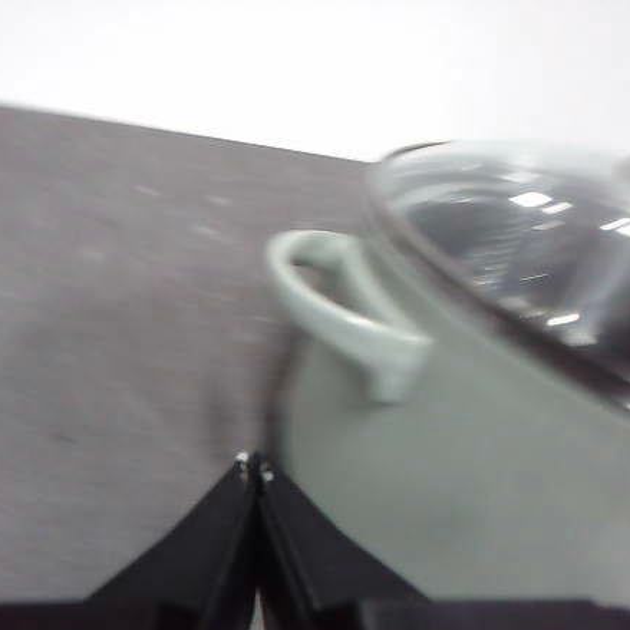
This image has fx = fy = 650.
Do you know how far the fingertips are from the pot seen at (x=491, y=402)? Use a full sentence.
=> The distance separating the pot from the fingertips is 2.9 in.
